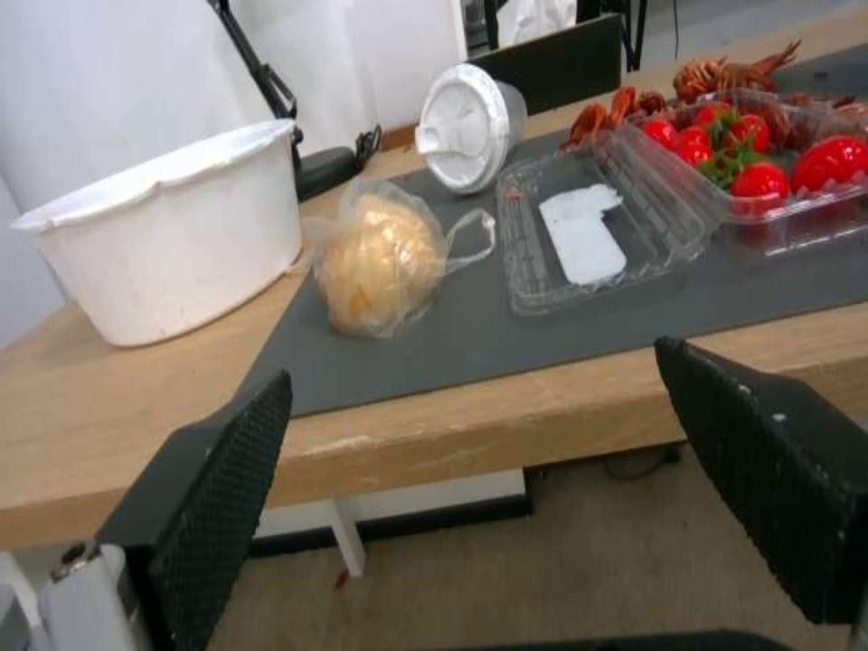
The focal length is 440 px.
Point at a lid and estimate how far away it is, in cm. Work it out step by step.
Location: (462, 132)
Edges: (421, 115), (508, 142)
Span in pixels = sqrt((508 - 421)^2 + (142 - 115)^2) = 91 px
Physical span: about 8.7 cm
Distance = focal length * physical span / span in pixels = 440 * 8.7 / 91 = 42.1 cm
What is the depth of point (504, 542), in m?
1.116
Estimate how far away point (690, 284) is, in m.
0.231
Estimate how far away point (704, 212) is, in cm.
23.4
